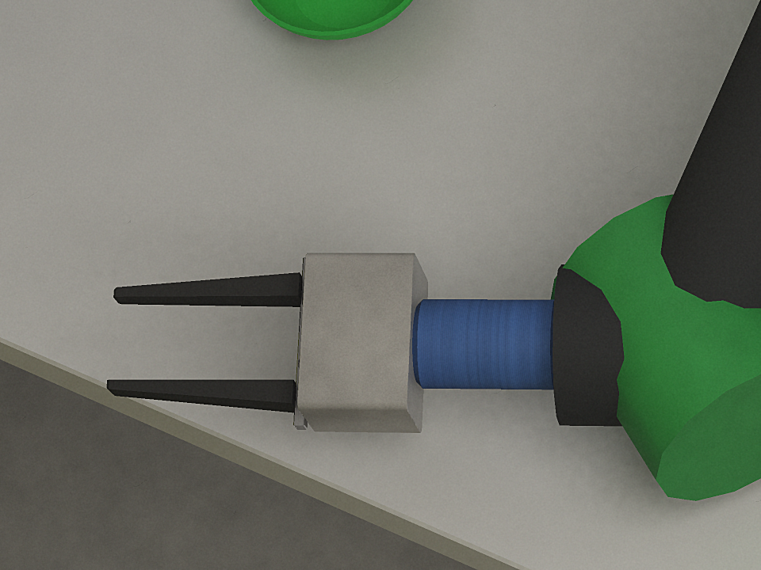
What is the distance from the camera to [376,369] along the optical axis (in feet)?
4.965

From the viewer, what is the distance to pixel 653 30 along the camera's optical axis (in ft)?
5.655

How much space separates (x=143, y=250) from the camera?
1.696m

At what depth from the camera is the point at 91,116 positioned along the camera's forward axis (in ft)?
5.748

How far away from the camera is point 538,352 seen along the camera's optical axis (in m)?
1.511

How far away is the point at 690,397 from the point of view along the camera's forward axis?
1.453 metres

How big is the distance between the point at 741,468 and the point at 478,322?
0.510 ft

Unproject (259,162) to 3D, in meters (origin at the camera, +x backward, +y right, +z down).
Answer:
(-1.716, -0.071, -0.072)

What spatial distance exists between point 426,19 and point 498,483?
31.8 cm

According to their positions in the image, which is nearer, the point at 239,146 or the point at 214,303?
the point at 214,303

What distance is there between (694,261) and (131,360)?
35.5cm

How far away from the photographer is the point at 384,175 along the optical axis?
169.9cm

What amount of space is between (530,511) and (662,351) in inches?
5.83

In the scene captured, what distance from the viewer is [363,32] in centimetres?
172.0

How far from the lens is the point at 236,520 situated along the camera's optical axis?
2.386 metres

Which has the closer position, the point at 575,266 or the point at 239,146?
the point at 575,266

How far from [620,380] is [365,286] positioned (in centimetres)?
14.3

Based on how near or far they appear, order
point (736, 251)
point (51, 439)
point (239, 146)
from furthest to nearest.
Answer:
point (51, 439) > point (239, 146) > point (736, 251)

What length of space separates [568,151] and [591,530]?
24.4 cm

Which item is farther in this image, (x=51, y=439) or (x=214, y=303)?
(x=51, y=439)

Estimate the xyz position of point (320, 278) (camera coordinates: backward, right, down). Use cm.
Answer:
(-153.2, -3.1, -0.4)

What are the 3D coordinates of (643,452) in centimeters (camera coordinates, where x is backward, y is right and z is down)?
(-148.8, 13.3, 8.5)

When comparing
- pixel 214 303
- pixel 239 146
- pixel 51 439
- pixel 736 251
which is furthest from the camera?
pixel 51 439
